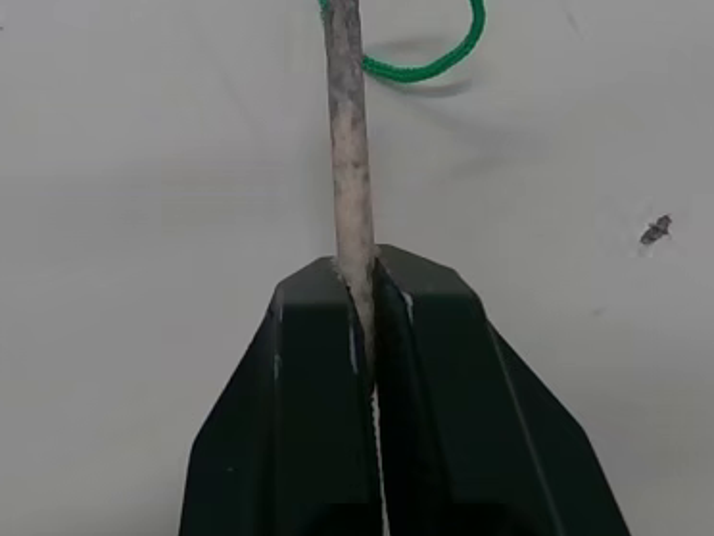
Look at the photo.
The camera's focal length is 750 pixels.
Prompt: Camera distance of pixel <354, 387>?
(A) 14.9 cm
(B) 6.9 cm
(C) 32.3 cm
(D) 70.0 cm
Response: (B) 6.9 cm

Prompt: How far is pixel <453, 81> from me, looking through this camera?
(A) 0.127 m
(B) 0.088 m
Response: (A) 0.127 m

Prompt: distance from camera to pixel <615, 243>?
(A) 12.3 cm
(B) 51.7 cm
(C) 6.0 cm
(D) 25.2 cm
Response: (A) 12.3 cm

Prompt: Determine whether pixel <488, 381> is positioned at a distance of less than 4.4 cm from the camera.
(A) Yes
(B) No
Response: (B) No

